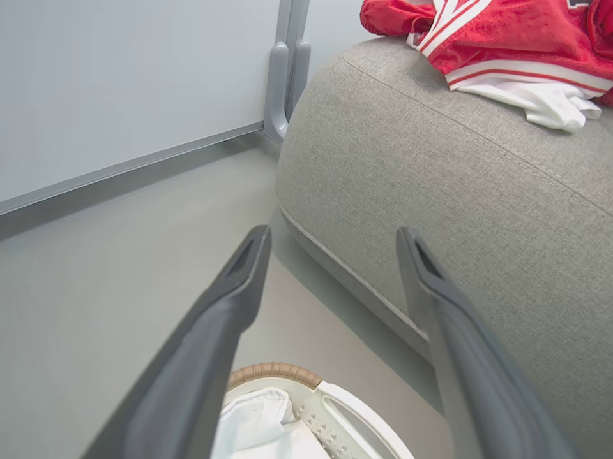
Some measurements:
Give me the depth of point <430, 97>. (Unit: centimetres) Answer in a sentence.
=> As far as I can tell, point <430, 97> is 27.7 centimeters from the camera.
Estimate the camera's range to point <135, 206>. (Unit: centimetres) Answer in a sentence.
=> Point <135, 206> is at a depth of 54.0 centimeters.
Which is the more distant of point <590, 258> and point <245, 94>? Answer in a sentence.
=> Comparing point <245, 94> and point <590, 258>, the more distant object is point <245, 94>.
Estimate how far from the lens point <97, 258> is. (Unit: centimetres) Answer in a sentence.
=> From where the picture was taken, point <97, 258> is about 46.2 centimeters away.
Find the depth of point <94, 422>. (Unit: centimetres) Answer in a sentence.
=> The distance between the camera and point <94, 422> comes out to 33.7 centimeters.
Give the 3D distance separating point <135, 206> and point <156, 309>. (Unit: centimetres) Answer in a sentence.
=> Measured point to point, point <135, 206> and point <156, 309> are 20.4 centimeters apart.
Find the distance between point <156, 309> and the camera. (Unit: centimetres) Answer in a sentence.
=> The depth of point <156, 309> is 43.1 centimeters.
